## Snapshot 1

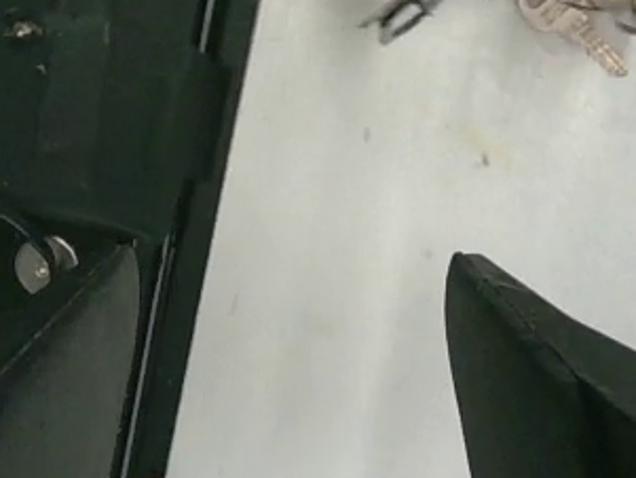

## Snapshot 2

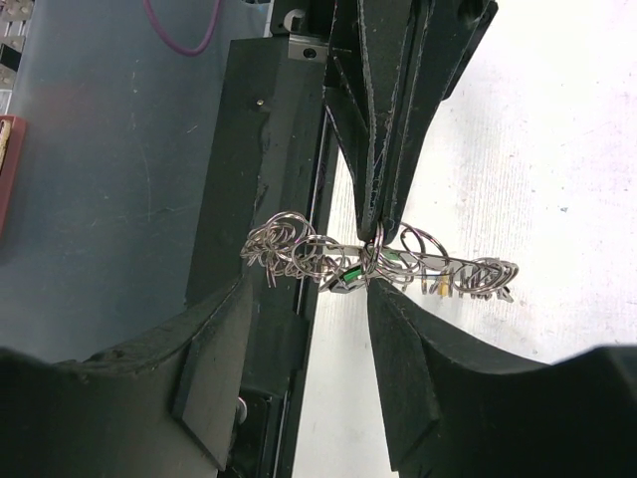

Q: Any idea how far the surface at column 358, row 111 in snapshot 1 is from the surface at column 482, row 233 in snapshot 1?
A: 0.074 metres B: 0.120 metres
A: A: 0.074 metres
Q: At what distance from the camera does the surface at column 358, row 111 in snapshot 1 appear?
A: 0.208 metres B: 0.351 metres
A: B: 0.351 metres
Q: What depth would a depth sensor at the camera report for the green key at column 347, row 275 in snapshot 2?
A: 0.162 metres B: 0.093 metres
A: A: 0.162 metres
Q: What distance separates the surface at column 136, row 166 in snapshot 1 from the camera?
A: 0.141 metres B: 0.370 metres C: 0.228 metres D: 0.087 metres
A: B: 0.370 metres
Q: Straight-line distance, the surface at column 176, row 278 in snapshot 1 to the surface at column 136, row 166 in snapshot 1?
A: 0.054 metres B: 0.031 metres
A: A: 0.054 metres
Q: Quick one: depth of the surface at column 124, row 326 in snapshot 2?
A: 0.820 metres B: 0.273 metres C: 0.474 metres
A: C: 0.474 metres
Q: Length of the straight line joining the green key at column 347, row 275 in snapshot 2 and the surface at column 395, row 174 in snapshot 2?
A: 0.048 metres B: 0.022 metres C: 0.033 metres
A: A: 0.048 metres
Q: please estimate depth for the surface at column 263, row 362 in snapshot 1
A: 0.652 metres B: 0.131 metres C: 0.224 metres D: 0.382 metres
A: D: 0.382 metres
